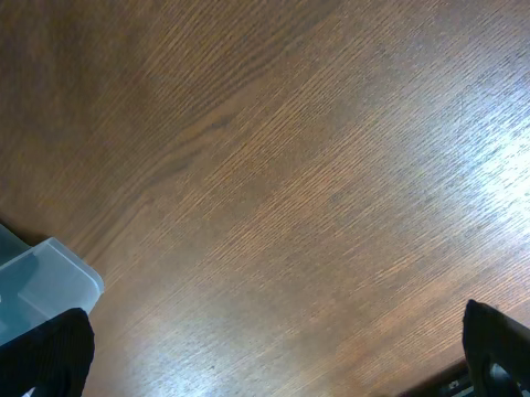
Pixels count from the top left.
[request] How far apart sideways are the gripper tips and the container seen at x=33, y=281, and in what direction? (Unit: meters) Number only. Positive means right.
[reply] -0.204
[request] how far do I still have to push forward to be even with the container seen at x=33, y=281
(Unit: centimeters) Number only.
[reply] 18.2
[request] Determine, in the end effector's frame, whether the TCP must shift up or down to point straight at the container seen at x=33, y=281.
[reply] down
